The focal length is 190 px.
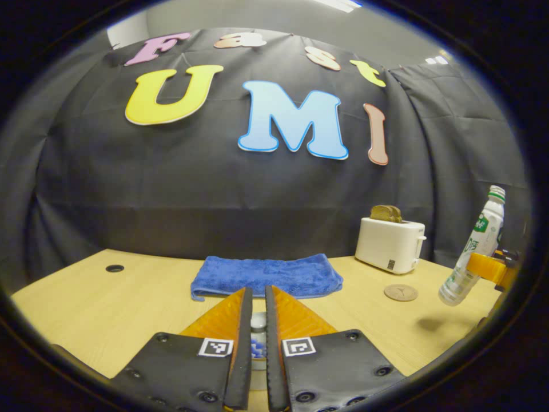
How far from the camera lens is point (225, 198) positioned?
0.530 meters

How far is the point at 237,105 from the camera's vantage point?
1.728 ft

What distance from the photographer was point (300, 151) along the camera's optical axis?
57.5cm

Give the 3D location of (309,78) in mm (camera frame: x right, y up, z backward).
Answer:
(165, 612, -583)

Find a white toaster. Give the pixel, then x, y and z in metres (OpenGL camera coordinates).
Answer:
[390,242], at (0.372, -0.127, -0.486)

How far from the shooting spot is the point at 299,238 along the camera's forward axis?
0.590m

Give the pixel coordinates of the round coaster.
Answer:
(400, 292)

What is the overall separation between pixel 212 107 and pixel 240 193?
35.3 cm

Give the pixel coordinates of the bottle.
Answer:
(479, 247)

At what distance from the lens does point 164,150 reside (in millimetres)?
479

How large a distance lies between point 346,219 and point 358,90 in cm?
69.5

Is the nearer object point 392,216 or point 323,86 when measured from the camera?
point 392,216

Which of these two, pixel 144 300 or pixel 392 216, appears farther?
pixel 392 216

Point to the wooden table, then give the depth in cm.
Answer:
[116,309], 19.7 cm

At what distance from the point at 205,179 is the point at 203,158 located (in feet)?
0.243

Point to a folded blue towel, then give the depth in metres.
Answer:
[265,276], 0.412 metres

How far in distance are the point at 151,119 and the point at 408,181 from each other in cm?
109.6

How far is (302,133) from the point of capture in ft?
1.885

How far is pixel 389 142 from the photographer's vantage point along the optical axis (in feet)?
2.216

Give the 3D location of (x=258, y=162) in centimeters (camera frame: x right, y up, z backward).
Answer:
(-4.6, 15.1, -54.6)

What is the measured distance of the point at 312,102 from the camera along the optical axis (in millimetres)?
583

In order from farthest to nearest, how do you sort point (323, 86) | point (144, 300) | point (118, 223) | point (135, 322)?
point (323, 86), point (118, 223), point (144, 300), point (135, 322)
